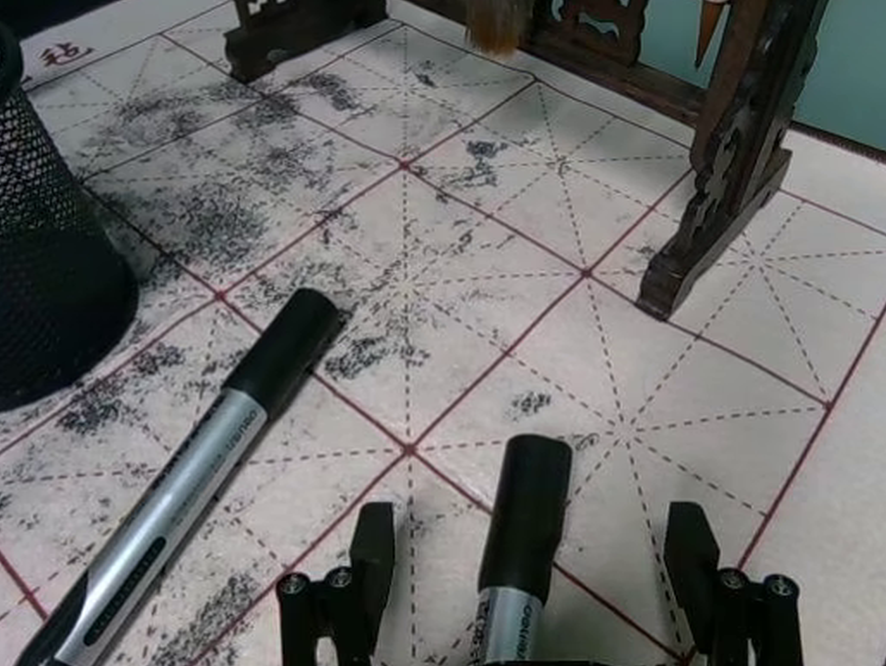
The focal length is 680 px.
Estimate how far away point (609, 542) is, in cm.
19.8
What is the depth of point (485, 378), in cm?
23.5
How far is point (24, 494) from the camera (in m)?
0.205
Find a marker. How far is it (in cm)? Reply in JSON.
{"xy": [64, 649], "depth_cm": 16.6}
